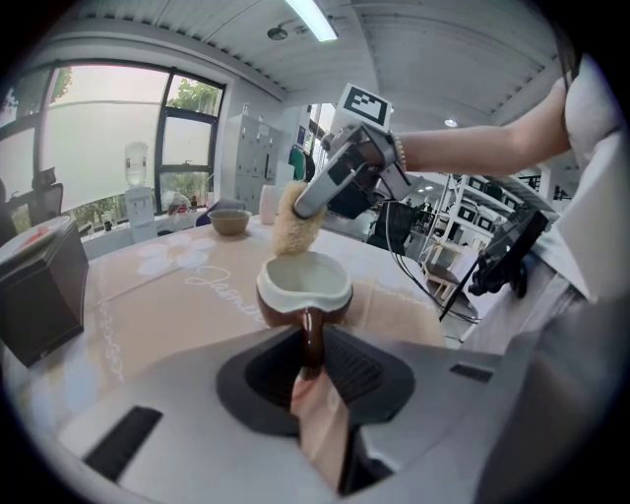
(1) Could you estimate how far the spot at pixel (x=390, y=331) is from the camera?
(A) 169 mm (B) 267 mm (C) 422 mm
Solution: A
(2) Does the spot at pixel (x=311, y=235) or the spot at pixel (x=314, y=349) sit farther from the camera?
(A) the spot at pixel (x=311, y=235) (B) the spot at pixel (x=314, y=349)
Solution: A
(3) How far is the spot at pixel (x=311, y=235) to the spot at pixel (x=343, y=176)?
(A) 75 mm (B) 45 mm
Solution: A
